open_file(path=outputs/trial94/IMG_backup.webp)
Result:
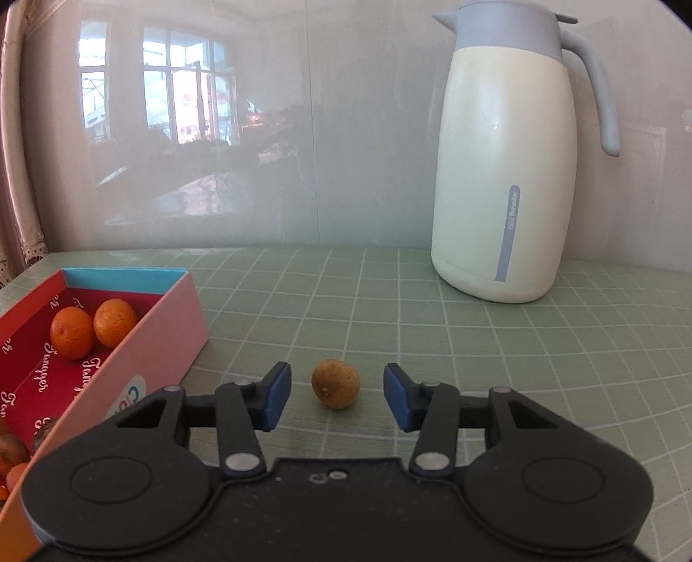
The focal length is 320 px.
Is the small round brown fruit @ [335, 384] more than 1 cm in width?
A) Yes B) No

A

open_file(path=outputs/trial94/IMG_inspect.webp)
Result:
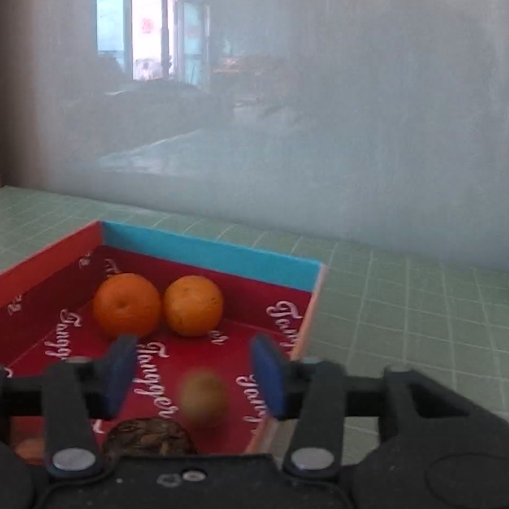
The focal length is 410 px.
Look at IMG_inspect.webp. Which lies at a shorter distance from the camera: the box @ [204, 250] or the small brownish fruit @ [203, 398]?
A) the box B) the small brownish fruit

B

